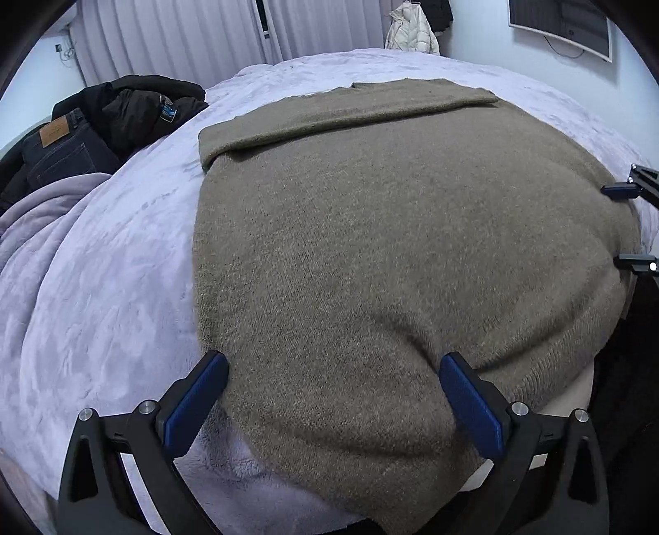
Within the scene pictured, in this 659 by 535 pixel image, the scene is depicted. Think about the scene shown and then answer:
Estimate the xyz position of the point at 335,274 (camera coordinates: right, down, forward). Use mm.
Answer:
(2, -3, 115)

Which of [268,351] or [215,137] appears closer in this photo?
[268,351]

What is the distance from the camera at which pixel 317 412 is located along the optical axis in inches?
3.31

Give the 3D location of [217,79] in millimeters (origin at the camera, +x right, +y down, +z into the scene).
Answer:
(-815, -1445, 1253)

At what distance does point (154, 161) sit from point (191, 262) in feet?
1.234

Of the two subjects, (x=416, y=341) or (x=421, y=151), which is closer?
(x=416, y=341)

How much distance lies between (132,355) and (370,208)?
0.157 meters

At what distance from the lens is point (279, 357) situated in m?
0.099

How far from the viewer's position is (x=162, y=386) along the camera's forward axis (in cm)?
9.4

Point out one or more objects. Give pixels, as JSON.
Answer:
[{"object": "black jacket", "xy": [133, 118]}, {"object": "hanging white coat", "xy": [412, 30]}, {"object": "lilac bed cover", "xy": [103, 288]}, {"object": "band", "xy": [350, 110]}, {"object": "bunched lilac blanket", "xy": [37, 234]}, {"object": "wall screen", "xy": [560, 22]}]

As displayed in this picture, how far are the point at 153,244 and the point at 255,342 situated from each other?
126 millimetres

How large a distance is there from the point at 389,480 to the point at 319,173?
0.183m

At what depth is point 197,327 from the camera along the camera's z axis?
10.7 cm

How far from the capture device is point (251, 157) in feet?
0.689

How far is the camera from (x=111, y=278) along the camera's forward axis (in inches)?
5.60

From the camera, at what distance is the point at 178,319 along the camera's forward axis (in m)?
0.111

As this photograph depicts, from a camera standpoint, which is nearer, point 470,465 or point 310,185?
point 470,465

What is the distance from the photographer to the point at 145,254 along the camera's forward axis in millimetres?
149
